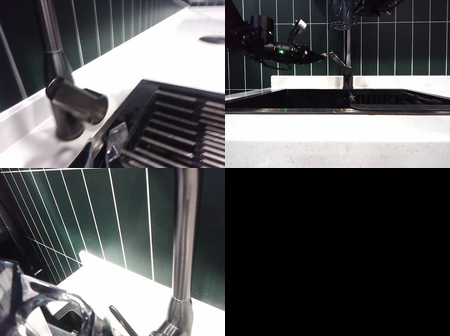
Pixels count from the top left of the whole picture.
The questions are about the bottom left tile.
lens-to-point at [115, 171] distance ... 11.9 inches
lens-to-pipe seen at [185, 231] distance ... 6.8 inches
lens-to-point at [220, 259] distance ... 10.0 inches
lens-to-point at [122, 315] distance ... 15.5 inches
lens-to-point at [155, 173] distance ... 10.0 inches
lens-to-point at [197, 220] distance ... 6.5 inches
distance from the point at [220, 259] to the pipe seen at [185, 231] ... 4.8 inches
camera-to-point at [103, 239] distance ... 17.0 inches
